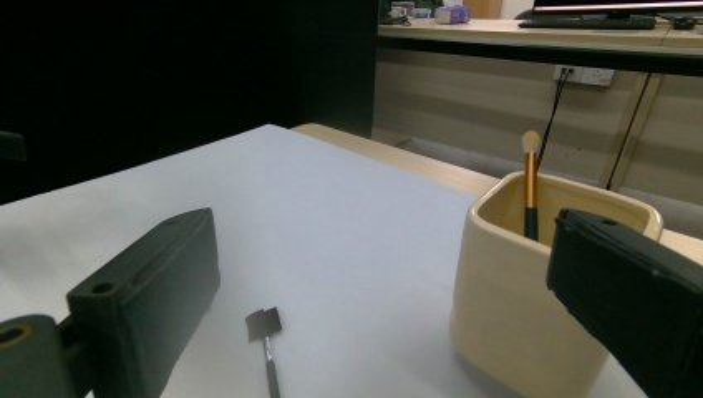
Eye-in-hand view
In the depth comparison of the gold-and-black handle near (529, 186) and the surface at (33, 264), the closer one is the gold-and-black handle near (529, 186).
For the surface at (116, 242) versus the surface at (496, 62), the deeper object is the surface at (496, 62).
The distance between the lens and the surface at (68, 169) is 30.6 inches.
Measured from the camera, the closer of the surface at (521, 151) and the surface at (392, 38) is the surface at (392, 38).
The surface at (543, 30) is at a depth of 50.4 inches.
